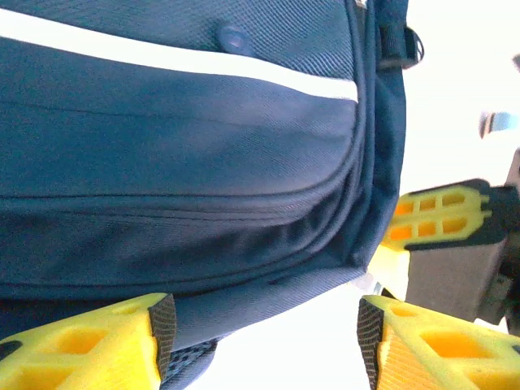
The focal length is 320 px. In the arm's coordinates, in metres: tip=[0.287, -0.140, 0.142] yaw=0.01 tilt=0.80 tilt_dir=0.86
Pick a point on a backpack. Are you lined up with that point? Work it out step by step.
Backpack: at (179, 146)
Spot straight below the gripper: (212, 289)
Gap right in the picture: about -0.015 m
Gap up in the picture: about 0.054 m
Picture right, in the arm's axes = (cos(yaw), sin(yaw)) = (cos(0.01), sin(0.01)) = (1.000, 0.010)
Picture up, in the arm's axes = (-sin(yaw), cos(yaw)) = (-0.010, 1.000)
Move = gap right * picture right + gap up * picture up = -0.015 * (1.000, 0.010) + 0.054 * (-0.010, 1.000) = (-0.016, 0.054) m
Target = tip + move = (0.287, -0.140) + (-0.016, 0.054) = (0.271, -0.086) m
Distance to move = sqrt((-0.016)^2 + 0.054^2) = 0.056 m
Lined up (within 0.02 m)? 0.056 >= 0.02, so no
